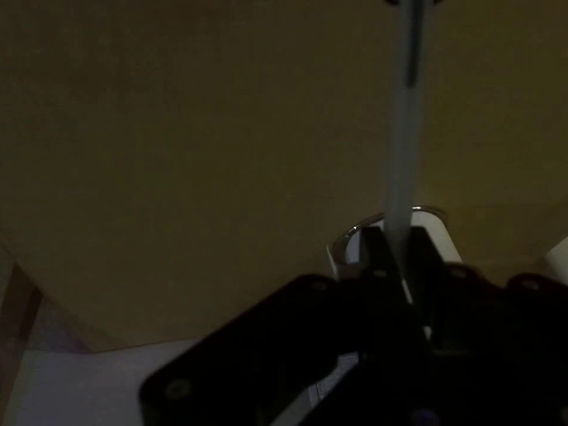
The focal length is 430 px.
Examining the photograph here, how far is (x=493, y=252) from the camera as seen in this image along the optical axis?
60.1 centimetres

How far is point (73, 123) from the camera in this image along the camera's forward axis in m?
0.308

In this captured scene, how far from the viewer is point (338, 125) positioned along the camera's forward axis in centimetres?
34.6

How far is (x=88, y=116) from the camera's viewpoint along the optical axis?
30.5 cm

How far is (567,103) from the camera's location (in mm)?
364

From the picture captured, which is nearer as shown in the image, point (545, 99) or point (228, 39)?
point (228, 39)

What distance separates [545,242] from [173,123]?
0.552m

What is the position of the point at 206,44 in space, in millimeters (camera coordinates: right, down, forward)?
(-47, -104, 272)

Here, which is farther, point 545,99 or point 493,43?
point 545,99

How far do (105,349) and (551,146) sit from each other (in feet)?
2.072

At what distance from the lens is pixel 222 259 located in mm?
493

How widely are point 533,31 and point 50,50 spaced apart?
12.40 inches

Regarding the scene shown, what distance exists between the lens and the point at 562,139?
1.331 feet

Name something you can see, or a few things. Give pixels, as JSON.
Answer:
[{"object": "slim whitish pen", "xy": [403, 153]}]

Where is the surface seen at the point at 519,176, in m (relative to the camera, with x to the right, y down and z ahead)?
(0.252, -0.040, 0.448)

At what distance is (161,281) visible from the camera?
51.1 centimetres

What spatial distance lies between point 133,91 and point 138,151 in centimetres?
5.8

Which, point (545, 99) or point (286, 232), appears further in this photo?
point (286, 232)
